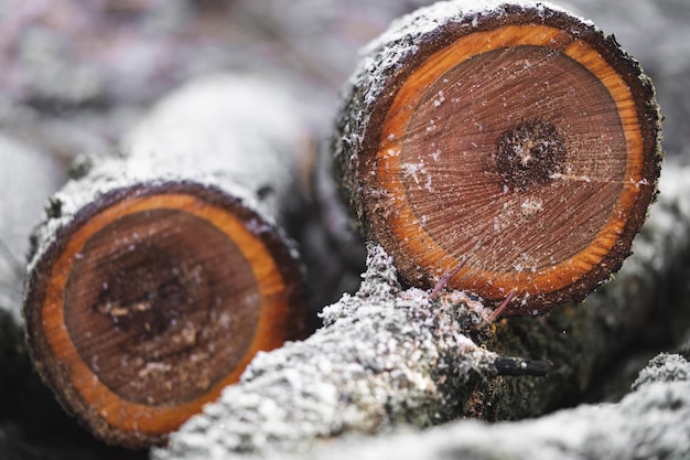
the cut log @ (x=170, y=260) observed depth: 459 mm
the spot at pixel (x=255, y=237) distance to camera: 461 mm
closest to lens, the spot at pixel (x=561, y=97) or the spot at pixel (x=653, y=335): The spot at pixel (x=561, y=97)
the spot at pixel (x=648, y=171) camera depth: 413 mm
